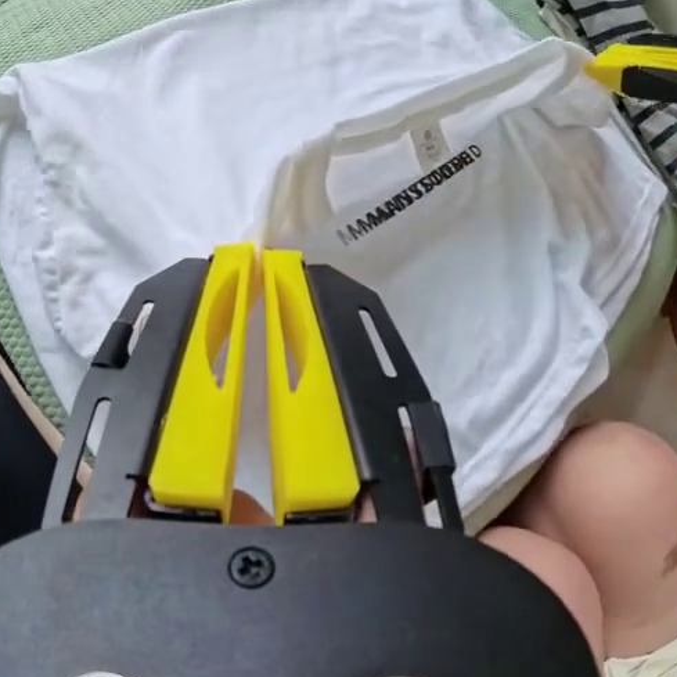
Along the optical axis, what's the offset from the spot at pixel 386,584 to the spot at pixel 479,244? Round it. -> 23 cm.
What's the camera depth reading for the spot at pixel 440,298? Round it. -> 27 cm.
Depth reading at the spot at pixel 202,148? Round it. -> 25 cm.
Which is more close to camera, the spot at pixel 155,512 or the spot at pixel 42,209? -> The spot at pixel 155,512.
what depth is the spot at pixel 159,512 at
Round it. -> 6 cm.
